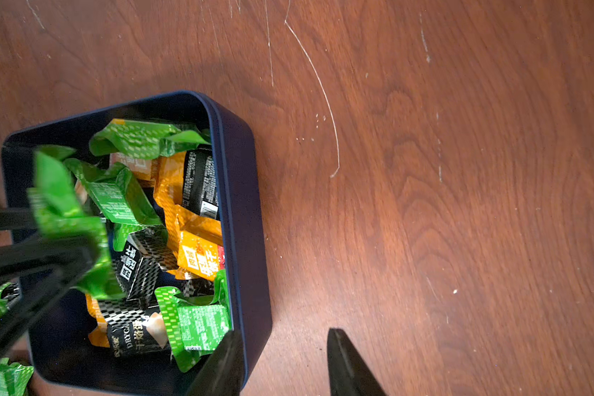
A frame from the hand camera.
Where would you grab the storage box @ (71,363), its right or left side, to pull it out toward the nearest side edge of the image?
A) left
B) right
A

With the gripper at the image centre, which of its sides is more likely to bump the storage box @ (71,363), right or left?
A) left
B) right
A

